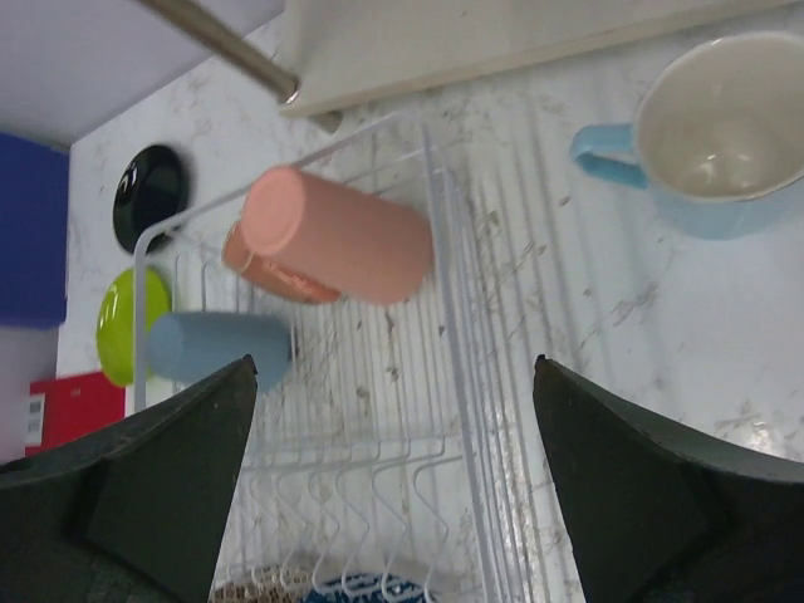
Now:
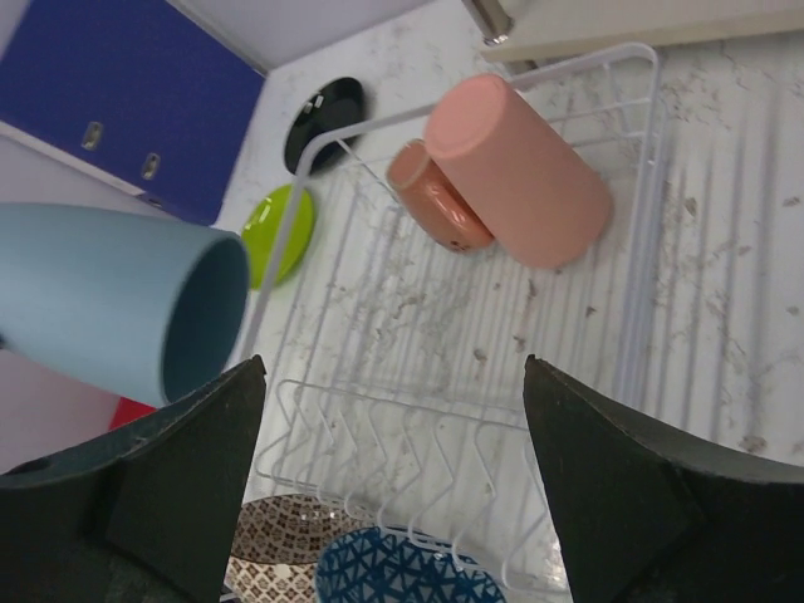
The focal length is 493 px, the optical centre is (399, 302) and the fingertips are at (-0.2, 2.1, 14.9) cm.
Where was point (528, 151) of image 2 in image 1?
[341, 226]
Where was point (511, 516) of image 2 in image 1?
[430, 528]
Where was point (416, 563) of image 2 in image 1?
out of view
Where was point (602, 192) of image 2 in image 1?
[419, 229]
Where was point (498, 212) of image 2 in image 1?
[334, 276]
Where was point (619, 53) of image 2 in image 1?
[393, 118]
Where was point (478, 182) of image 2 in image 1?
[305, 265]
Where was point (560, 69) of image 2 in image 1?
[351, 137]
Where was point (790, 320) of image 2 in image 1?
[587, 301]
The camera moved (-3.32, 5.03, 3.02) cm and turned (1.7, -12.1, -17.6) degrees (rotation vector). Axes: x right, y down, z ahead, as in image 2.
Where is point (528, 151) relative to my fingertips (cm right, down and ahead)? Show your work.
In image 1: (341, 226)
Lens distortion: small
Without the rotation = (341, 226) rotated by (-1.7, 12.1, 17.6) degrees = (467, 243)
Parallax in y = 243 - 151 = 92 px
Pixels from centre = 243 - 302 = -59 px
Depth = (focal length × move down - pixels from centre × move ahead) / parallax = (493 × 5.03 - (-59) × 3.02) / 92 = (2479.79 - (-178.18)) / 92 = 2657.97 / 92 = 28.9 cm
Right of the camera = (x - centre x) × depth / focal length = (528 - 399) × 28.9 / 493 = 7.6 cm
Down from the camera = (y - centre y) × depth / focal length = (151 - 302) × 28.9 / 493 = -8.9 cm
From the fingertips = (right, down, depth) - fingertips = (7.6, -8.9, 28.9) - (-0.2, 2.1, 14.9) = (7.8, -11.0, 14.0) cm
If I closed now, would that point be between the fingertips? no
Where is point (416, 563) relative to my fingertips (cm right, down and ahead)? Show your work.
In image 1: out of view, so can't triangulate
Depth ≈ 33.6 cm
Right of the camera ≈ 1.2 cm
Down from the camera ≈ 18.0 cm
From the fingertips = (right, down, depth) - fingertips = (1.2, 18.0, 33.6) - (-0.2, 2.1, 14.9) = (1.4, 15.9, 18.7) cm
If I closed now, would that point be between the fingertips? no
